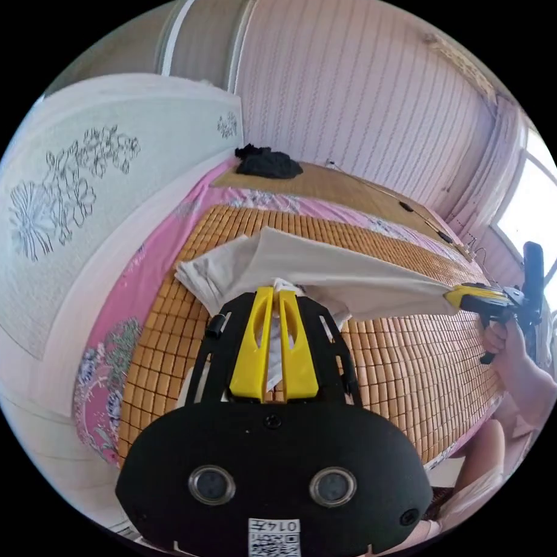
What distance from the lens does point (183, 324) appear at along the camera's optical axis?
0.40m

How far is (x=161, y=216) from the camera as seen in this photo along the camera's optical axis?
2.089ft

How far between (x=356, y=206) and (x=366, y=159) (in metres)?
1.18

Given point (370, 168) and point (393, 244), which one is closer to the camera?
point (393, 244)

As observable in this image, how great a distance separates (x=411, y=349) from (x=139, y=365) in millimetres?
781

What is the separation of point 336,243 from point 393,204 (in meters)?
1.17

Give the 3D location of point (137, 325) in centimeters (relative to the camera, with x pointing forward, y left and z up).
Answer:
(37.2, 39.9, -12.8)

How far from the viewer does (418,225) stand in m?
1.14

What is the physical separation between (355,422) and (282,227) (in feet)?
2.42

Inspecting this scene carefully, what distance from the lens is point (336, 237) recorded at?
73.7 cm

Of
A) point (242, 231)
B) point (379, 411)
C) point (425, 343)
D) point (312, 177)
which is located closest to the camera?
point (379, 411)

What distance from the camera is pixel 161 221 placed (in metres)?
0.64

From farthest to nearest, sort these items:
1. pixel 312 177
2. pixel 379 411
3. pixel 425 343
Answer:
1. pixel 312 177
2. pixel 425 343
3. pixel 379 411

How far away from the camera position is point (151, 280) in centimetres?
46.7

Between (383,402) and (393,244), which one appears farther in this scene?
(393,244)

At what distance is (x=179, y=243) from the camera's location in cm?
58.2

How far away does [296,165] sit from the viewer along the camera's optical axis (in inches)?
52.85

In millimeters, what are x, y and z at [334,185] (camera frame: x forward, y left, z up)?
(1263, -461, 783)

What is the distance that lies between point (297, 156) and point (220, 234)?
65.13 inches

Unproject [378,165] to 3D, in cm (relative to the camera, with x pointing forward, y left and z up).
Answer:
(159.4, -120.1, 139.2)

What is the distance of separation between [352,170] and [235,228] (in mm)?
1849

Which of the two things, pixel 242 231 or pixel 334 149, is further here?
pixel 334 149

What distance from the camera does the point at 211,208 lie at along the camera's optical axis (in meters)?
0.76
